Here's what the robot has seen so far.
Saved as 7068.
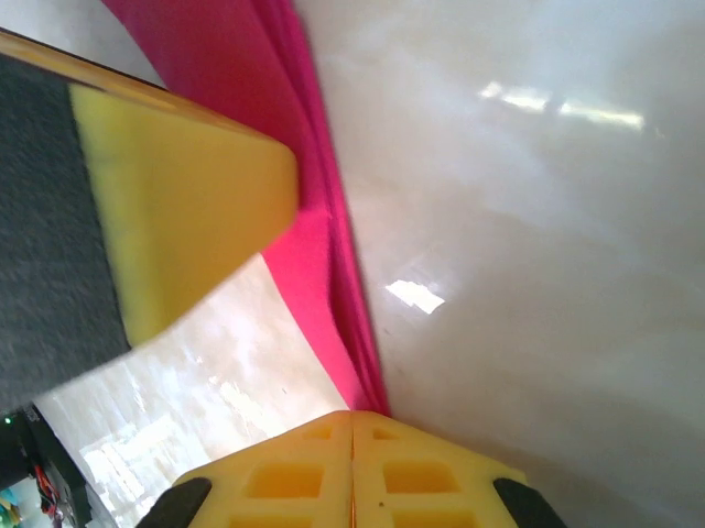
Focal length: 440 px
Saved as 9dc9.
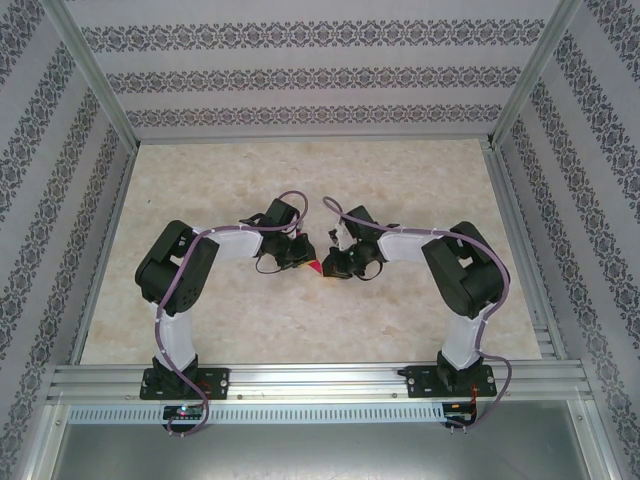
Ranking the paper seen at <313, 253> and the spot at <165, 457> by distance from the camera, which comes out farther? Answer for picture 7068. the spot at <165, 457>
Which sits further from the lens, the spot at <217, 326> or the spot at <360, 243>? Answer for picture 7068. the spot at <217, 326>
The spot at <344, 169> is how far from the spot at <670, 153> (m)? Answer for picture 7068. about 0.048 meters
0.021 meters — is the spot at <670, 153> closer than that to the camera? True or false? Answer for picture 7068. false
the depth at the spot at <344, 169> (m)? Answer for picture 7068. about 0.078 meters
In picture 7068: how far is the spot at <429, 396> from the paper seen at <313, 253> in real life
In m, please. about 0.035 meters
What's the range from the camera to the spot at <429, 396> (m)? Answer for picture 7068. about 0.079 meters
